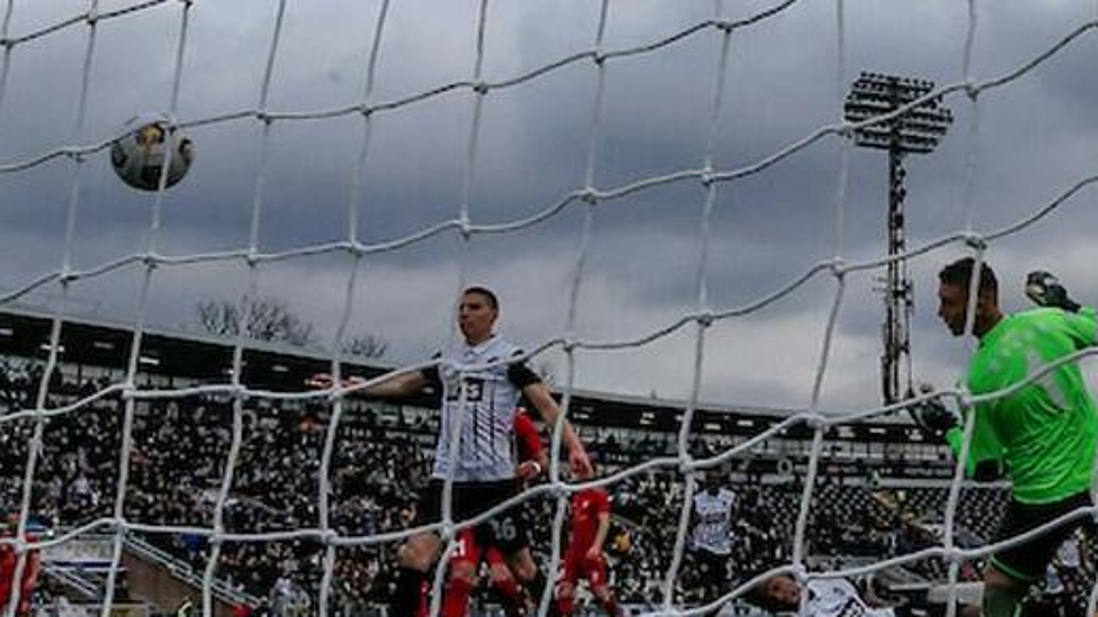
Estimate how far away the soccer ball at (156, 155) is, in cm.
517.6
